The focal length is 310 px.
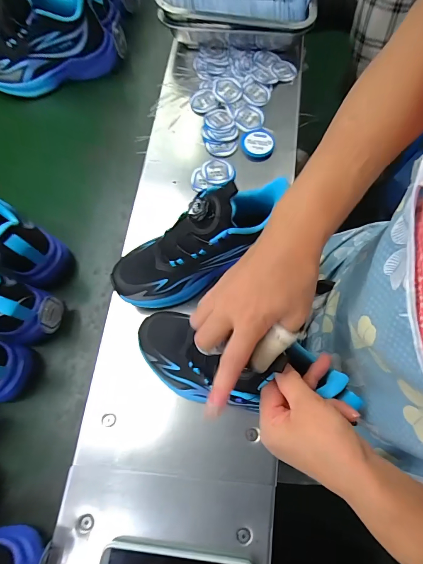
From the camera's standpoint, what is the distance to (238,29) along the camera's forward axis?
568 mm

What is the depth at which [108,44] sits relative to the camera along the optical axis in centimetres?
62.9

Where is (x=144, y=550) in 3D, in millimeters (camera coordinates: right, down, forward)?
(-68, 284, 297)

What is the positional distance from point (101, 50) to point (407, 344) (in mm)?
687

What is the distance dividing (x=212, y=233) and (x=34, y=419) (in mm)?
347

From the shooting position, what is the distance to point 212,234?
13.57 inches

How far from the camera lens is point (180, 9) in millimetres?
559

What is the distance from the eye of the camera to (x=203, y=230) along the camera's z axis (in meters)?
0.347

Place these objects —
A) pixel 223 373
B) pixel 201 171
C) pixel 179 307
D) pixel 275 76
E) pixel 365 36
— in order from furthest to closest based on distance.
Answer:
pixel 365 36
pixel 275 76
pixel 201 171
pixel 179 307
pixel 223 373

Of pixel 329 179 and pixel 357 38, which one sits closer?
pixel 329 179

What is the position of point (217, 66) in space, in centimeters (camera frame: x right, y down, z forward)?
(2.1, -36.5, 59.8)

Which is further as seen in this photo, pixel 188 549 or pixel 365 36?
pixel 365 36

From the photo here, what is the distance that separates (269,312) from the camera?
232 mm

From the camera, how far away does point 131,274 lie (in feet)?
1.286

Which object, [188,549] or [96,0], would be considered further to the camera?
[96,0]

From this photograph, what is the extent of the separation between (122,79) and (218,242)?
1.679 ft

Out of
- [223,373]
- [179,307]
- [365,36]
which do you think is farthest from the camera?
[365,36]

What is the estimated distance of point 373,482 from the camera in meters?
0.177

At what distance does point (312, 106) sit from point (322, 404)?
1.238 m

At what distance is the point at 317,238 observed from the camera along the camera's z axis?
9.09 inches

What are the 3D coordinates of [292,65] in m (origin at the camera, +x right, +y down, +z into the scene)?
(0.151, -0.368, 0.583)

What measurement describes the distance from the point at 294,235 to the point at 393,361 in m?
0.116

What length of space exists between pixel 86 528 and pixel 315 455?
0.284 meters
